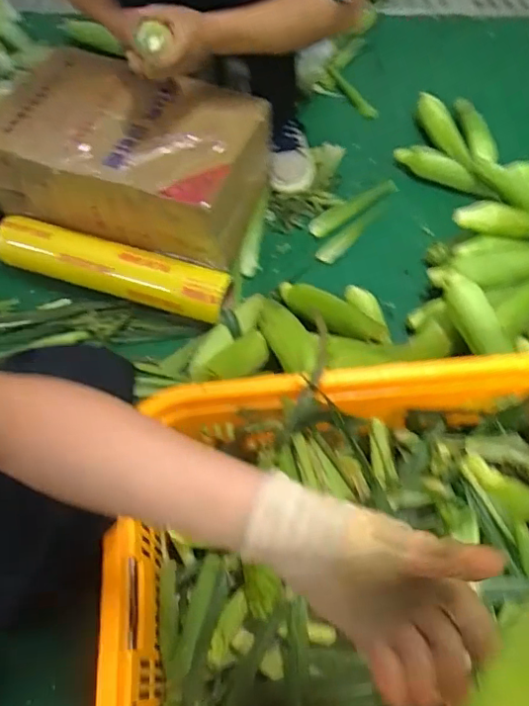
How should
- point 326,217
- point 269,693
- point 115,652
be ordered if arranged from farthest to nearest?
1. point 326,217
2. point 269,693
3. point 115,652

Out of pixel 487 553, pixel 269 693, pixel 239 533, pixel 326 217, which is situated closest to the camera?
pixel 487 553

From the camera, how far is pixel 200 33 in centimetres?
89.2

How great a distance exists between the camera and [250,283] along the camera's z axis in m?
1.076

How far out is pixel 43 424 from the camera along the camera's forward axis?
351 millimetres

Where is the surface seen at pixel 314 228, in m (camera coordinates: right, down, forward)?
(0.105, -0.251, 1.120)

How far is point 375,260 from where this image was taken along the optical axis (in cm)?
111.5

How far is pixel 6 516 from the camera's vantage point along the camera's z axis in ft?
2.217

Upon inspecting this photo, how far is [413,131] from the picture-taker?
1259mm

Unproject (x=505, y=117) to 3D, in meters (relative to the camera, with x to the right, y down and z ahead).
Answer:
(0.713, -0.694, 1.592)

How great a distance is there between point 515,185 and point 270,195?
1.716ft

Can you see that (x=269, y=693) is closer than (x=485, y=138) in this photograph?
Yes

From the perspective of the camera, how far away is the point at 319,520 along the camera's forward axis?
0.333 m

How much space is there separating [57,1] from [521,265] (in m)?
1.271

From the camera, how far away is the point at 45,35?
4.611 feet

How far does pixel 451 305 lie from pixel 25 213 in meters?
0.797

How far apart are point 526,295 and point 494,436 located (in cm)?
36.5

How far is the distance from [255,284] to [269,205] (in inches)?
8.03

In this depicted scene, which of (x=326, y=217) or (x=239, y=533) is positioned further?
(x=326, y=217)

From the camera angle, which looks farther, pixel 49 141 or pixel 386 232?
pixel 386 232

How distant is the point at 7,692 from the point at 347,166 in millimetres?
1111

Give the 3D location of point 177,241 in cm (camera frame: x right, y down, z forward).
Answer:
(-14.8, -19.2, 97.4)

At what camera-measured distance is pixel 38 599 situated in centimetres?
69.7
